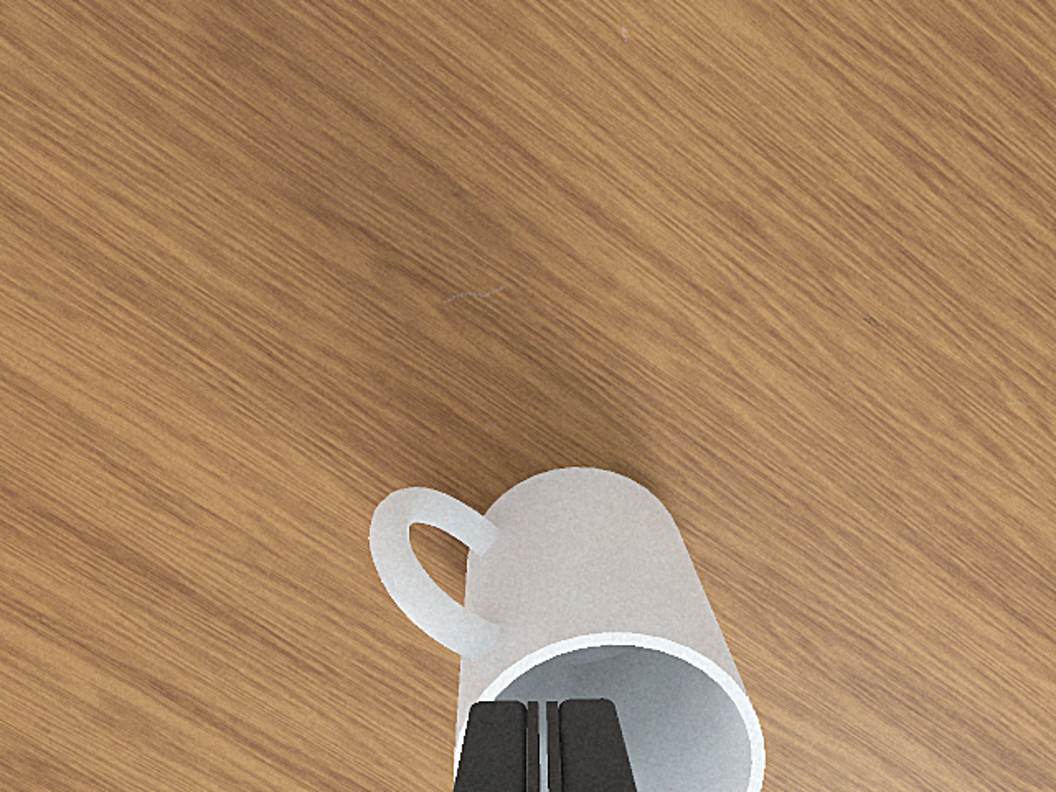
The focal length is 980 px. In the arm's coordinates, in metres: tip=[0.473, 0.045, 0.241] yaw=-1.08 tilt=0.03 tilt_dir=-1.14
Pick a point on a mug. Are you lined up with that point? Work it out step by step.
Mug: pixel (575, 593)
Spot straight below the gripper: (516, 373)
Gap right in the image ≈ 0.012 m
Gap up in the image ≈ -0.031 m
Image right, in the arm's axes = (cos(yaw), sin(yaw)) = (cos(-1.08), sin(-1.08)) = (0.471, -0.882)
Image up, in the arm's axes = (-sin(yaw), cos(yaw)) = (0.882, 0.471)
Move = gap right * image right + gap up * image up = 0.012 * (0.471, -0.882) + (-0.031) * (0.882, 0.471) = (-0.022, -0.025) m
Target = tip + move = (0.473, 0.045) + (-0.022, -0.025) = (0.451, 0.020) m
Length of the move = sqrt((-0.022)^2 + (-0.025)^2) = 0.033 m
Lined up (within 0.02 m)? 0.033 >= 0.02, so no
